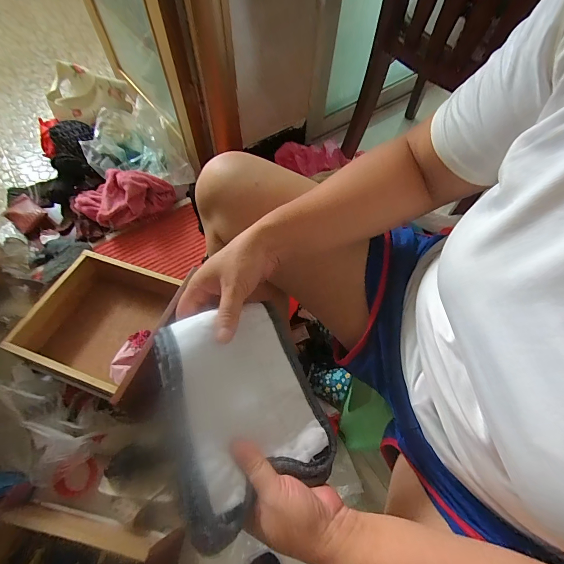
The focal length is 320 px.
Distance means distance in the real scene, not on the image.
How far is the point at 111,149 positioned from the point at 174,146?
0.609ft

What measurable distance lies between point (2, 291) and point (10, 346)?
9.28 inches

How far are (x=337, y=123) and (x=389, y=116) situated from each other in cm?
27.0

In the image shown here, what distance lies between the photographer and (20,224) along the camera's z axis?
0.90 meters

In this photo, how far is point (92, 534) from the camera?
54.6 cm

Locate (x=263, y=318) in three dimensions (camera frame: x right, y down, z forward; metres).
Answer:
(-0.020, 0.038, 0.334)

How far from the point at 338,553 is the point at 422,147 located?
0.37 metres

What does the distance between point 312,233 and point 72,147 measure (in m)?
0.96

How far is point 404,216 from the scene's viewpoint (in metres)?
0.36

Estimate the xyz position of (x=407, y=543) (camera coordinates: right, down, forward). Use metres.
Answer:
(0.098, 0.205, 0.248)

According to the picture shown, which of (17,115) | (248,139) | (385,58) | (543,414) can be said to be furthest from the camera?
(17,115)

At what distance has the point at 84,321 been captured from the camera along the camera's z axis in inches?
29.02

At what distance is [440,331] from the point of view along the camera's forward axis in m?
0.28

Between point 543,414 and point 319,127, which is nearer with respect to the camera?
point 543,414

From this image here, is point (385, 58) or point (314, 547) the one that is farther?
point (385, 58)

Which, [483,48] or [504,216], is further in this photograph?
[483,48]

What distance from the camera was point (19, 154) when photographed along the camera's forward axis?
108.3 cm

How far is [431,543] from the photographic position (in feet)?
0.82

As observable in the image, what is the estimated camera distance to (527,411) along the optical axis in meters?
0.17

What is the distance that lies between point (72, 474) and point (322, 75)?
1.13m

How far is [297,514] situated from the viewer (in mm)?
250

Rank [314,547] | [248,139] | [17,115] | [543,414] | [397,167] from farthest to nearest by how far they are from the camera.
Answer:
[17,115]
[248,139]
[397,167]
[314,547]
[543,414]

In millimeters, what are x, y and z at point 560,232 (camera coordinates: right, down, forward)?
(145, -26, 173)
